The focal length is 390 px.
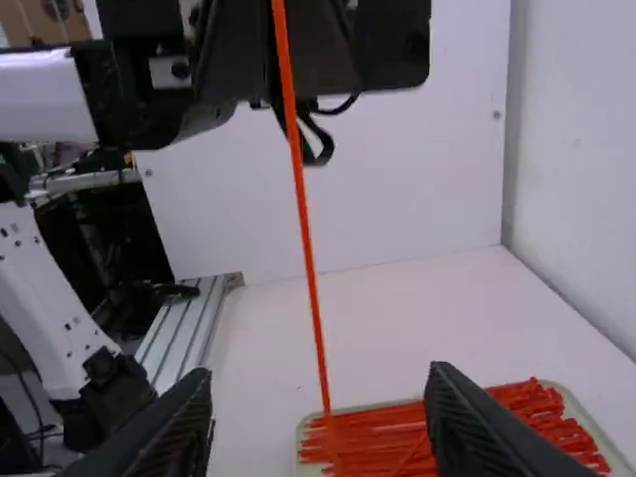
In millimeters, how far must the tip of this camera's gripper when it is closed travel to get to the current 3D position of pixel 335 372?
565

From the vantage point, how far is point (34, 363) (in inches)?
14.90

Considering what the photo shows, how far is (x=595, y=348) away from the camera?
60.1 centimetres

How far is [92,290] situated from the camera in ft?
7.07

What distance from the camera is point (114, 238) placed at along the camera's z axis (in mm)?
1980

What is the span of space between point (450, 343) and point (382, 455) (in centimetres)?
24.3

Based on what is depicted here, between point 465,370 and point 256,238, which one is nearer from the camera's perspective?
point 465,370

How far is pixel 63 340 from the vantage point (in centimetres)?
37.4

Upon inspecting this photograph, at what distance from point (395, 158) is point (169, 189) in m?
0.49

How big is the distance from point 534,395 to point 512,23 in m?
0.67

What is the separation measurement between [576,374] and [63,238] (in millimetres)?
2195

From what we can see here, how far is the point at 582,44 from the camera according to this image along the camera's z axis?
2.020 feet

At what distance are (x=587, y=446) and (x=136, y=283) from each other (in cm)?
207.7

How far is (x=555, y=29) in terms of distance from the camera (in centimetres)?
67.1

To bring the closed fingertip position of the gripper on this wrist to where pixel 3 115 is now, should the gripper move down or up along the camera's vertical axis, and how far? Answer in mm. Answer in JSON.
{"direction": "up", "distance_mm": 119}

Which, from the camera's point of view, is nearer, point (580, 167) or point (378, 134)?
point (580, 167)

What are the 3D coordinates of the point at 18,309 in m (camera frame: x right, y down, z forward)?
(-0.276, 0.061, 0.354)

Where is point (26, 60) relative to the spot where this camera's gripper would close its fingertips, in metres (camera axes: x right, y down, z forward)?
(-0.178, -0.146, 0.139)

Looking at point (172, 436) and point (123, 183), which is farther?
point (123, 183)

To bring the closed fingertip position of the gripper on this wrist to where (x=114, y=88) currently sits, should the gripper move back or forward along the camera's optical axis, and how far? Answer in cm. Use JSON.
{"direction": "forward", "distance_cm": 11.5}

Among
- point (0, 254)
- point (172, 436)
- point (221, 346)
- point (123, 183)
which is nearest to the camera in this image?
point (172, 436)

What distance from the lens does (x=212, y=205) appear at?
85.0 cm

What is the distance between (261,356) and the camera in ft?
2.27

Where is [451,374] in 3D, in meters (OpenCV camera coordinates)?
(0.028, 0.028, 0.083)

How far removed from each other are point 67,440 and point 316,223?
0.60 m

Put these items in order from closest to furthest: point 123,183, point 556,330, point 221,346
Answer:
1. point 556,330
2. point 221,346
3. point 123,183

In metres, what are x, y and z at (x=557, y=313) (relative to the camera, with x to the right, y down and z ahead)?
(0.424, 0.125, 0.686)
